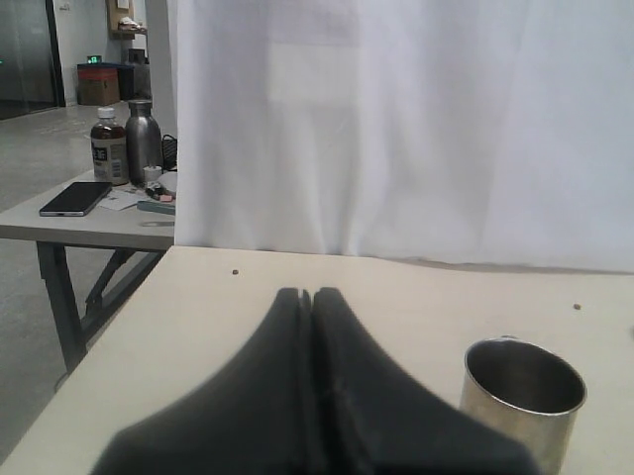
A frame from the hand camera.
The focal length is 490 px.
A string stretched from the surface at [585, 110] to the surface at [230, 112] would measure 458 mm.
The camera is separated from the surface at [88, 439] by 385 mm.
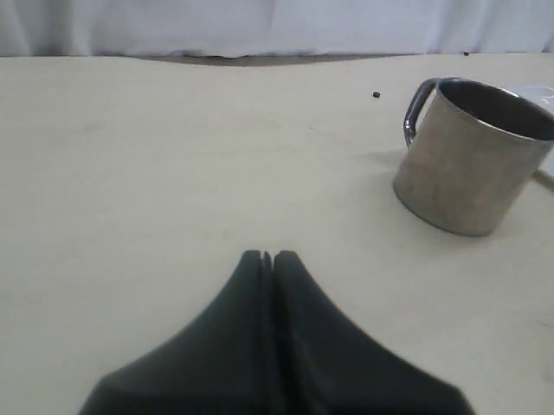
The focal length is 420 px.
A string stretched from the surface at [161, 63] to the surface at [517, 27] would measure 600 mm.
The camera is separated from the surface at [161, 63] by 423 mm.
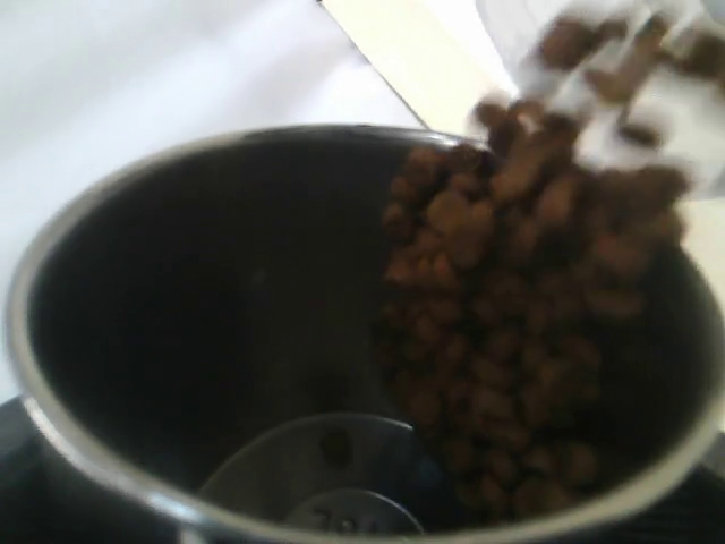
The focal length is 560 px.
A string stretched from the surface at [201, 523] to the surface at [303, 28] would measure 549 mm.
The camera is separated from the surface at [215, 102] by 504 mm.
